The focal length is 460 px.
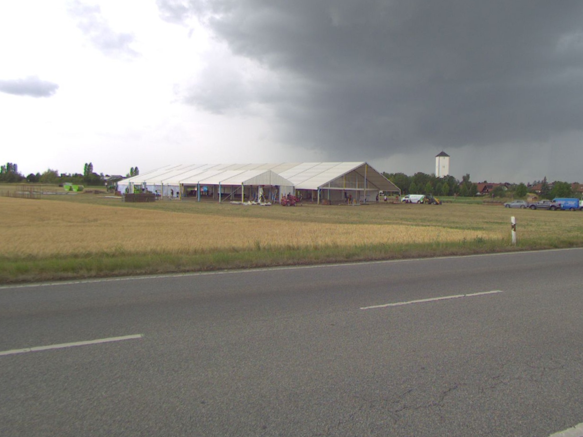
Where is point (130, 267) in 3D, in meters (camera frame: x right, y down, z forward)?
(-3.17, 0.92, 9.26)

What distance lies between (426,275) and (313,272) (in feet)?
7.14

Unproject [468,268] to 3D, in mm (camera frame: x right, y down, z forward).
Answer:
(3811, 1028, 9993)

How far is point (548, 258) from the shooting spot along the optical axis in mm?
11818

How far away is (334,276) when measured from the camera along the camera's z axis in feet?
28.8

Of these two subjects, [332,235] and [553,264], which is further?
[332,235]

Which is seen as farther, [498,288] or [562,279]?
[562,279]

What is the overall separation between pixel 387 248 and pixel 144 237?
7.31 meters

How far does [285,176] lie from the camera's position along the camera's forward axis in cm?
7785

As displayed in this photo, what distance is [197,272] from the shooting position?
357 inches

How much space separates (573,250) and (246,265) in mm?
10194

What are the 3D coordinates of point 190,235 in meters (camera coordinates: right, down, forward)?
(-3.44, 0.53, 15.85)

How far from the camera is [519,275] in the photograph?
914cm

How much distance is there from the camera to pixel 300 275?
8.89m

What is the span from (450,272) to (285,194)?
68881 millimetres

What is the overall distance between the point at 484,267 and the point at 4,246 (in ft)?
38.1

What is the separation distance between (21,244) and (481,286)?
10970 mm

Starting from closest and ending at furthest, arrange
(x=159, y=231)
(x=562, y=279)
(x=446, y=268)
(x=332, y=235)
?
(x=562, y=279)
(x=446, y=268)
(x=159, y=231)
(x=332, y=235)

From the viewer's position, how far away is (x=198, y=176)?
76.3 metres

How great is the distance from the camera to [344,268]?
9811 mm

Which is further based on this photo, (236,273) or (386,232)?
(386,232)

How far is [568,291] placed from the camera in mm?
7655

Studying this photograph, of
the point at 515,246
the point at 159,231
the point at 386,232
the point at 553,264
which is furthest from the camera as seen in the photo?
the point at 386,232
